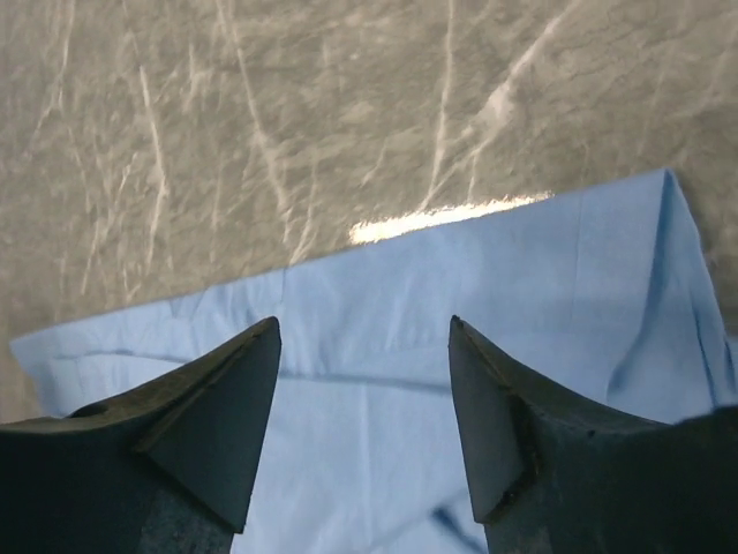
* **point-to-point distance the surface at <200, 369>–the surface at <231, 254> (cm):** 22
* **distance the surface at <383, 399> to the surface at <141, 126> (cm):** 29
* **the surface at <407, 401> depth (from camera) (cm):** 23
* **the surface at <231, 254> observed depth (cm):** 31
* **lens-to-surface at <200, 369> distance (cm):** 10
